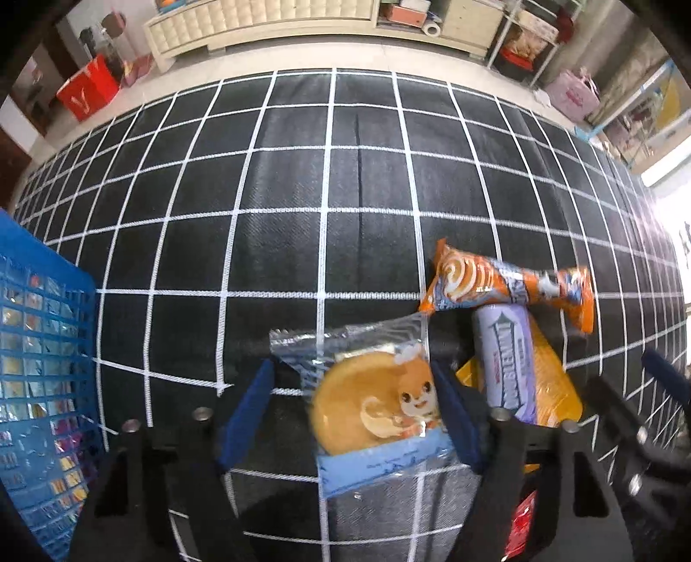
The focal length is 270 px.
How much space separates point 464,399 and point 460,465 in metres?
0.07

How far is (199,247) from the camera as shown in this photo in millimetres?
130

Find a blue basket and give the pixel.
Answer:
(43, 368)

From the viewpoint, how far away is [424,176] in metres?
0.15

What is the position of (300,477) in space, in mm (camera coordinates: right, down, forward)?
(-25, 93, 107)

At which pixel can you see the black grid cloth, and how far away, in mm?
[302, 194], 140 mm

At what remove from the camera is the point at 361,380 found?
98 mm

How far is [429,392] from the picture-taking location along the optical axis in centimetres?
9.4

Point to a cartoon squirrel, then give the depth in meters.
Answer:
(380, 402), 0.095 meters

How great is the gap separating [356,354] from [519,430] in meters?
0.07

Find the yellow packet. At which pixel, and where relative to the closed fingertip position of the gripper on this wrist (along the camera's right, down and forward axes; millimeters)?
(552, 381), offset (117, 17, -18)

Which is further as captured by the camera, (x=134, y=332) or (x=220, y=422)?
(x=134, y=332)

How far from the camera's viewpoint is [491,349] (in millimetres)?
105

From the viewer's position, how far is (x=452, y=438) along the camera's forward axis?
82 mm

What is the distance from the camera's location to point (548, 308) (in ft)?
0.43

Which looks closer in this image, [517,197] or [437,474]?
[437,474]

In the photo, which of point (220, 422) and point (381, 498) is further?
point (381, 498)

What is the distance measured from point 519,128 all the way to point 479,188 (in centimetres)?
10.8

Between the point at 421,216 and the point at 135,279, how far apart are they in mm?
177

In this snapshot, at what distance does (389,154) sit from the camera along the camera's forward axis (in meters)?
0.15

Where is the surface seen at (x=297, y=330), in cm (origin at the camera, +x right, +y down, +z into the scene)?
(-2.5, 1.9, 12.3)

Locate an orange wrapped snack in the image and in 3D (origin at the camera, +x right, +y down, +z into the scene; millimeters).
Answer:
(505, 285), at (72, -2, 108)

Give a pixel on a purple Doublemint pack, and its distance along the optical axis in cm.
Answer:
(505, 368), 10.1 cm
